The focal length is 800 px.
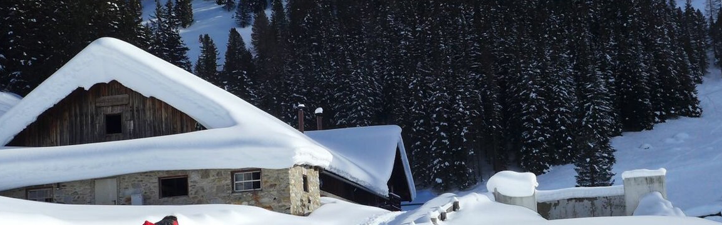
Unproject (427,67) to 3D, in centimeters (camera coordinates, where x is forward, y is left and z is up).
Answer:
(5888, -487, 333)

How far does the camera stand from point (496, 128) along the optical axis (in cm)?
5381

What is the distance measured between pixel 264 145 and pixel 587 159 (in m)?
24.6

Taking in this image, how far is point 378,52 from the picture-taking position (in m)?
65.5

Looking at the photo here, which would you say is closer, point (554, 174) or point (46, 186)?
point (46, 186)

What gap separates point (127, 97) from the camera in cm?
2056

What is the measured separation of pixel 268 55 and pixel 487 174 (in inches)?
1149

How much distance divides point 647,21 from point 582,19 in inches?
246

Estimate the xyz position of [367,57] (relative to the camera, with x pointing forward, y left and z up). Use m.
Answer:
(65.85, -0.56, 4.55)

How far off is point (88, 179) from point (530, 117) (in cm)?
3702

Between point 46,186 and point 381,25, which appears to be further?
point 381,25

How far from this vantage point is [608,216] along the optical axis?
15.3 metres

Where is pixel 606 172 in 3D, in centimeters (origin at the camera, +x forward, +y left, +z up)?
(3831, -1168, -288)

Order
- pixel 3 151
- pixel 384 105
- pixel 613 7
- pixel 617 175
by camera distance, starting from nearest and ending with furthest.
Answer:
1. pixel 3 151
2. pixel 617 175
3. pixel 384 105
4. pixel 613 7

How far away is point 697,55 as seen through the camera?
251ft

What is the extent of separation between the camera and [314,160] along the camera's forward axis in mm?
19905

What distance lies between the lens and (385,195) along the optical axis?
90.0 ft

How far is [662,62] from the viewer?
201 ft

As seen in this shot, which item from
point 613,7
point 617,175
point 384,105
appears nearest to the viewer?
point 617,175

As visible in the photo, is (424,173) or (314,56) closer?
(424,173)

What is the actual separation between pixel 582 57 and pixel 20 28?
38772 millimetres

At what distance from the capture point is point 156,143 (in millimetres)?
18589

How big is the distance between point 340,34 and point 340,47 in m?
6.09
